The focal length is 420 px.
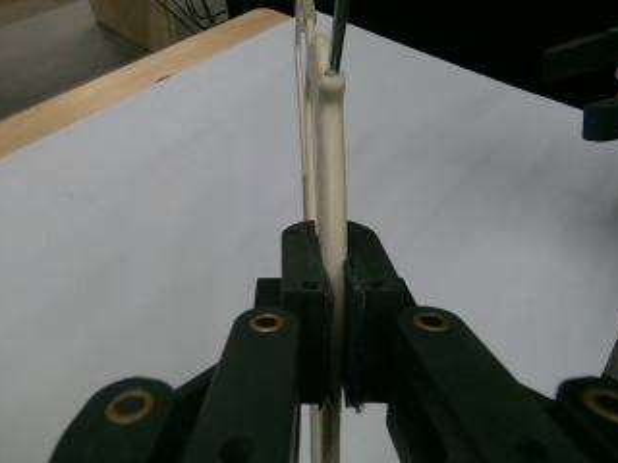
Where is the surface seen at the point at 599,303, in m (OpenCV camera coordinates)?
(0.210, 0.053, 0.315)

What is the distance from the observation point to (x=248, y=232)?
1.121 ft

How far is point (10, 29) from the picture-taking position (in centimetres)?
176.4

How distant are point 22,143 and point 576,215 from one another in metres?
0.545

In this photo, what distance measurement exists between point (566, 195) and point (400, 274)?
0.602ft

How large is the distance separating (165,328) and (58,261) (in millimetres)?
109

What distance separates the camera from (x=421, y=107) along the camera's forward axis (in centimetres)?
46.7

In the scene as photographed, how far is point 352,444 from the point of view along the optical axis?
244 millimetres

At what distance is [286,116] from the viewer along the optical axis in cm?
44.5

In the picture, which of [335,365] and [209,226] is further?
[209,226]

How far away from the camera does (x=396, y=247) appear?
338 mm

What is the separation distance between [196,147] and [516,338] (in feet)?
1.043

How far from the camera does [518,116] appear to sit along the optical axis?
1.509 ft

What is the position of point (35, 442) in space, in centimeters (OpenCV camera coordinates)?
(-15.9, 12.3, 23.2)

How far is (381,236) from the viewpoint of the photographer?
345 mm

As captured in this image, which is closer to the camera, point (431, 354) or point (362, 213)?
point (431, 354)
